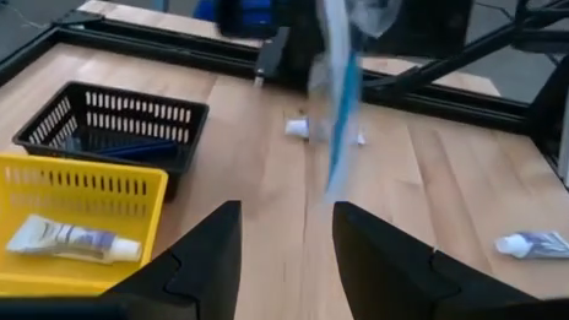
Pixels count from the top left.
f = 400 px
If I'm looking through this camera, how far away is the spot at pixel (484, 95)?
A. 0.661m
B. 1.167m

A

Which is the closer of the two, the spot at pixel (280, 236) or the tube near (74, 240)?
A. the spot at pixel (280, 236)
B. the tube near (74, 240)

B

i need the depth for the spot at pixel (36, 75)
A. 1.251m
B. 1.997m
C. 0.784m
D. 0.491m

D

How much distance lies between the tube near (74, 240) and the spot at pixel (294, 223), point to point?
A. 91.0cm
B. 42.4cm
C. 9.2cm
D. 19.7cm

D

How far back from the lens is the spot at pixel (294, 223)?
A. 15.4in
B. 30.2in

A

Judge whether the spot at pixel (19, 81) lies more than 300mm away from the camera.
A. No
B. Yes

B

